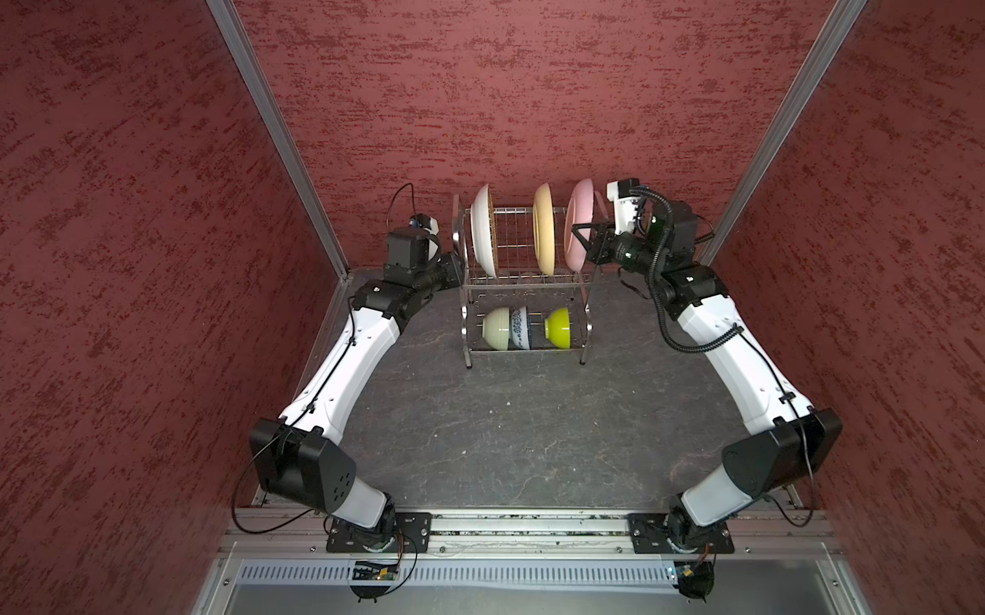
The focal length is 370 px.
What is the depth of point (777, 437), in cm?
41.7
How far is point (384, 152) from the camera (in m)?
0.945
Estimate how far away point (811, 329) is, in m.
0.811
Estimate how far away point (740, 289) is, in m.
1.062
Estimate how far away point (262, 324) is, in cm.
86.4
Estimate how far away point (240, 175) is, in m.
0.784
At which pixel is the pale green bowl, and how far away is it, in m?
(496, 322), 0.918 m
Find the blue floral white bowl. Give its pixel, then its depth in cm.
(520, 331), 91.5 cm
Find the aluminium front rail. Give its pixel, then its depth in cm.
(470, 548), 74.5 cm
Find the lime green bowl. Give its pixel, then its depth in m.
(557, 322), 0.951 m
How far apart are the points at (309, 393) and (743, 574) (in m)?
0.866
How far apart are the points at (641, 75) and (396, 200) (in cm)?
68.4
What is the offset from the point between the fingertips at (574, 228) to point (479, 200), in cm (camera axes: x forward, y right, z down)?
1.2, -18.7, -6.0
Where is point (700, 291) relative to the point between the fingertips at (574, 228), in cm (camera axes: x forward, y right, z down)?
-20.1, 14.0, 13.1
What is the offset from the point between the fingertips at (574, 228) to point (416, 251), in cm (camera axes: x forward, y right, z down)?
-13.9, -27.7, 6.4
